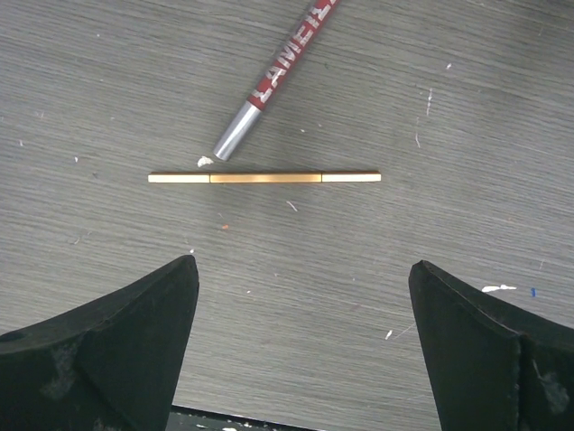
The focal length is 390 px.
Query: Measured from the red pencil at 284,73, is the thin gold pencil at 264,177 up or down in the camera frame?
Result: down
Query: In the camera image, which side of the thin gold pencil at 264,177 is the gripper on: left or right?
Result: right
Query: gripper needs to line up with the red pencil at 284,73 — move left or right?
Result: left
